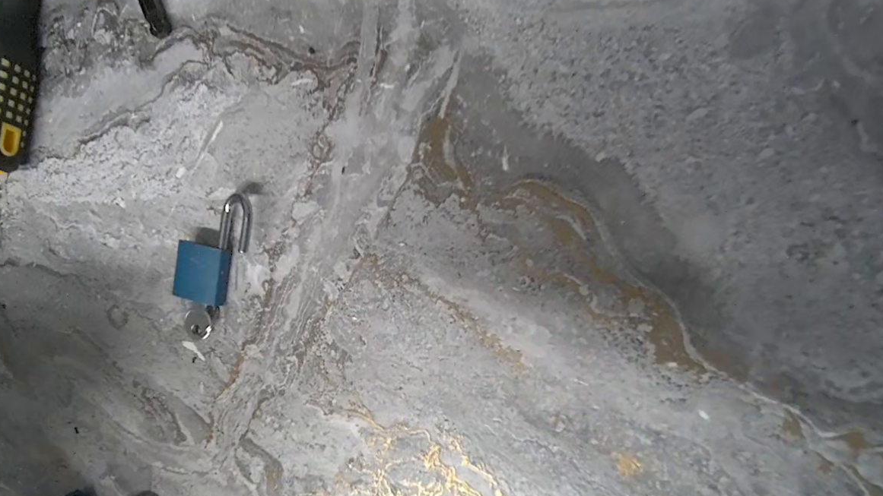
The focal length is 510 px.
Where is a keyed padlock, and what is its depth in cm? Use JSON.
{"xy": [202, 264], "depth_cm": 22.7}
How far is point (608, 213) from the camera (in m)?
0.171
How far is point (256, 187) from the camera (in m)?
0.225
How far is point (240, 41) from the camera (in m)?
0.224
